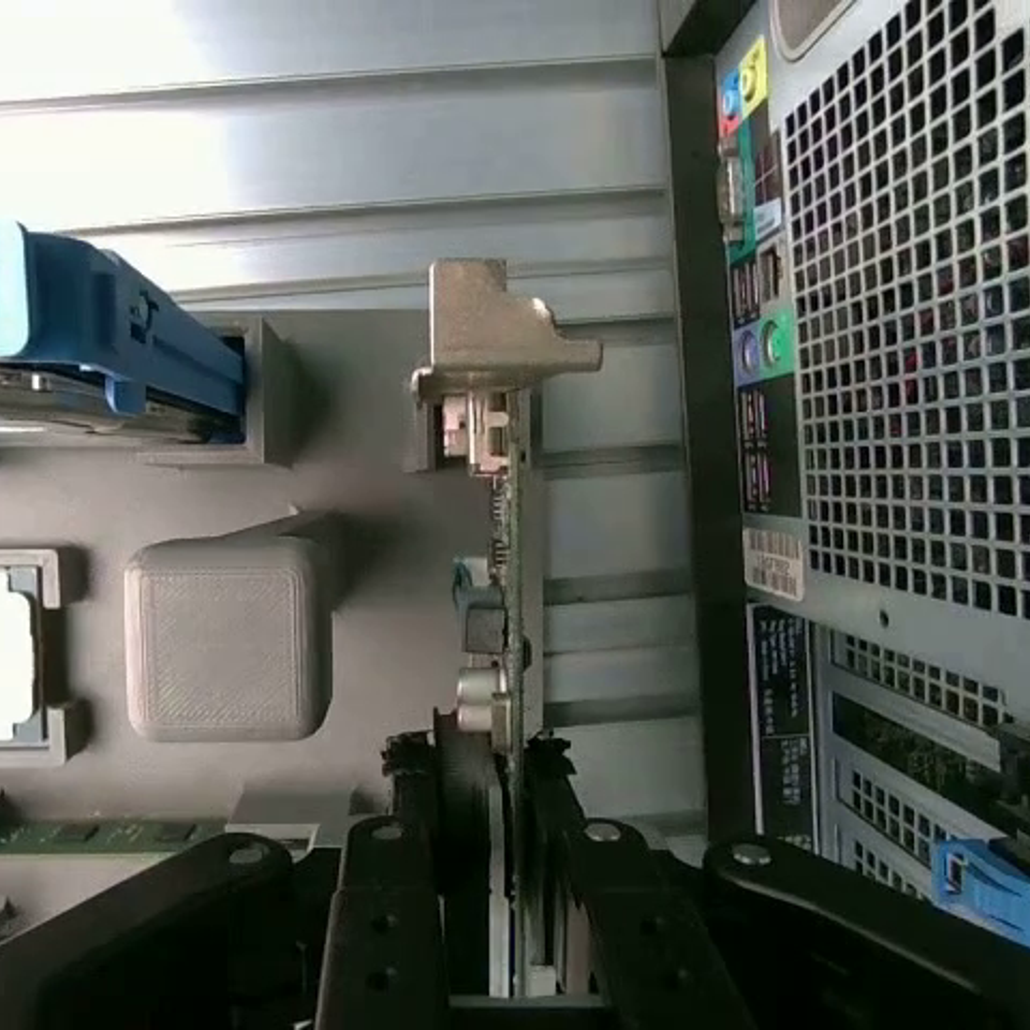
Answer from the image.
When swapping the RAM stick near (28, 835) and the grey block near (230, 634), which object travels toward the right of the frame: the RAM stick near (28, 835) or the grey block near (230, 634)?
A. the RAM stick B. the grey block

A

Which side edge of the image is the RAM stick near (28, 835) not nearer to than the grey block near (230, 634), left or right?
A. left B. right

B

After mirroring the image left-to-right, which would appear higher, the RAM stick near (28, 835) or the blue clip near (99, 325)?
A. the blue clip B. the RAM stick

A

